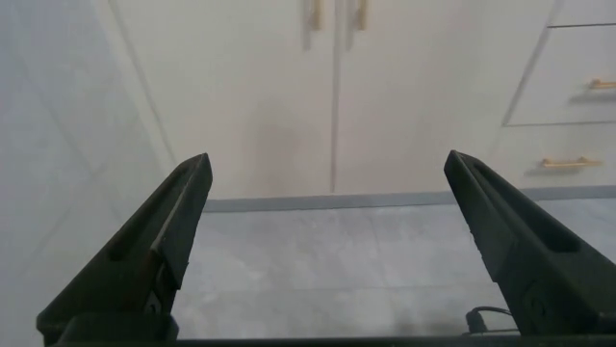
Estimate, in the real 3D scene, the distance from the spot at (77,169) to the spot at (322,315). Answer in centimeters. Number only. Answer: 60.3
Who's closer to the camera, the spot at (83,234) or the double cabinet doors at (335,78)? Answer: spot at (83,234)
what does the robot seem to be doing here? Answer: it seems to be approaching some closed cabinet doors, maybe to open them.
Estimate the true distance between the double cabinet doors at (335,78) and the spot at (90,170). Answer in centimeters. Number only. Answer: 50.9
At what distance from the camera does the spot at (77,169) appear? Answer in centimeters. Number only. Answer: 53.0
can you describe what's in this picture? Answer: two black gripper fingers are in front of pale cabinets with gold-coloured handles, above a light grey floor.
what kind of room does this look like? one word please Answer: kitchen
